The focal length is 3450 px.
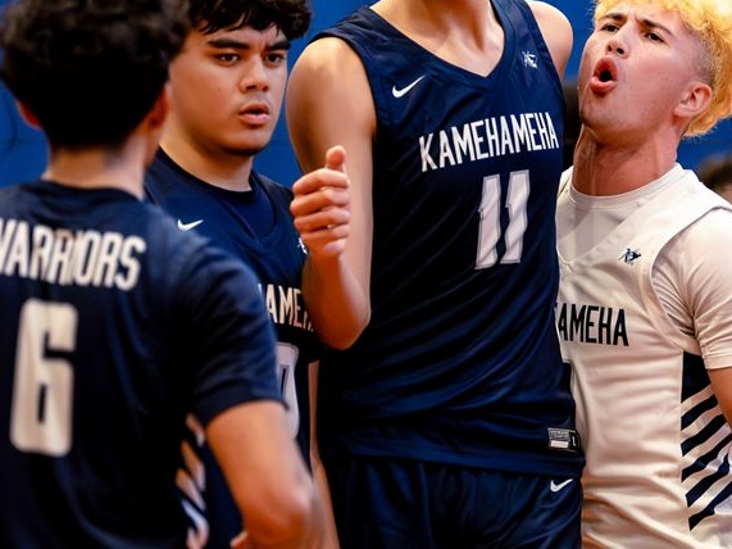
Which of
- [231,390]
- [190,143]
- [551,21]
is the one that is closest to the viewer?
[231,390]

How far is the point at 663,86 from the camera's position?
6292 mm

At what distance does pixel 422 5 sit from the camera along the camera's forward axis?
238 inches

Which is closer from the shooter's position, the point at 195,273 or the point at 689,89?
the point at 195,273

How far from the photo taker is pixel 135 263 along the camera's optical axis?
415cm

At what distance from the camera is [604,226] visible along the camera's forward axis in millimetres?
6245

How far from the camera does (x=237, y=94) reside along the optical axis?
552 cm

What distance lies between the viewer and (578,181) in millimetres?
6453

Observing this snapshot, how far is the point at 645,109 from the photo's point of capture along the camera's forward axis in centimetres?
624

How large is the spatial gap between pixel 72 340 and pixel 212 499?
3.27ft

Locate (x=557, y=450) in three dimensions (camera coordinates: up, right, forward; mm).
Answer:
(-303, 328, 5931)

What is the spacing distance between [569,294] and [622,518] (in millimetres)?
427

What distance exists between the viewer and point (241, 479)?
13.5 ft

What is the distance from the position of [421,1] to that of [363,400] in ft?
2.37

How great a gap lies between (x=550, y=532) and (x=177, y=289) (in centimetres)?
183

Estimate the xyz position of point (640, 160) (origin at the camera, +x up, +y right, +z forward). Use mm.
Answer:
(207, 501, 6300)

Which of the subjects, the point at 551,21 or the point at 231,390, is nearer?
the point at 231,390

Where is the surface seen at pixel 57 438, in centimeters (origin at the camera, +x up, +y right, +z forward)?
(-20, -37, 416)

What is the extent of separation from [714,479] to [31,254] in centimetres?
217

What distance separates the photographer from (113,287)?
4136 millimetres

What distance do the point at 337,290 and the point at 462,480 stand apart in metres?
0.58

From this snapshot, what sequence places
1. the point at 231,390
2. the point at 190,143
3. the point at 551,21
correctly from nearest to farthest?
the point at 231,390 → the point at 190,143 → the point at 551,21

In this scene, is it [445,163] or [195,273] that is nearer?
[195,273]
